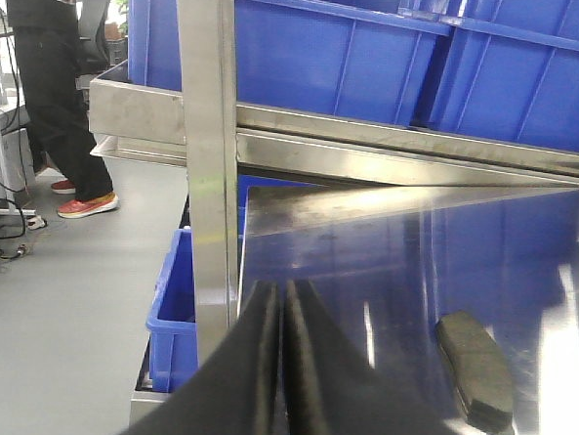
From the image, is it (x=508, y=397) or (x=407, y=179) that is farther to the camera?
(x=407, y=179)

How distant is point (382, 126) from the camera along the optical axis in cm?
67.0

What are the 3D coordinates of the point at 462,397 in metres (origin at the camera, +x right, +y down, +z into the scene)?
(0.112, 0.116, 0.323)

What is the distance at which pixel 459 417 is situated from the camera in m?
0.311

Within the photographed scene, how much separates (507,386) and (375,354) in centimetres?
8.7

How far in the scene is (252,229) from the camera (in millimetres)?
532

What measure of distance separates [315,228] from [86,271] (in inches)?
69.32

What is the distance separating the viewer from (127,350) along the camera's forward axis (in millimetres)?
1612

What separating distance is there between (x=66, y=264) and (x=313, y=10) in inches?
71.10

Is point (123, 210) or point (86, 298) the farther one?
point (123, 210)

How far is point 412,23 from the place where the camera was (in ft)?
2.212

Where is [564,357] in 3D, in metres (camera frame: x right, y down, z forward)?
(0.199, 0.101, 0.360)

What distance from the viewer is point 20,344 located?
1.630 meters

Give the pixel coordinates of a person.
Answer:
[49, 77]

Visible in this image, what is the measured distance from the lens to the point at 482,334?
368 millimetres

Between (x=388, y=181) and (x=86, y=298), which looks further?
(x=86, y=298)

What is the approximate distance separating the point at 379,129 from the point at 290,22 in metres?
0.199

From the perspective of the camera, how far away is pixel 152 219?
97.10 inches
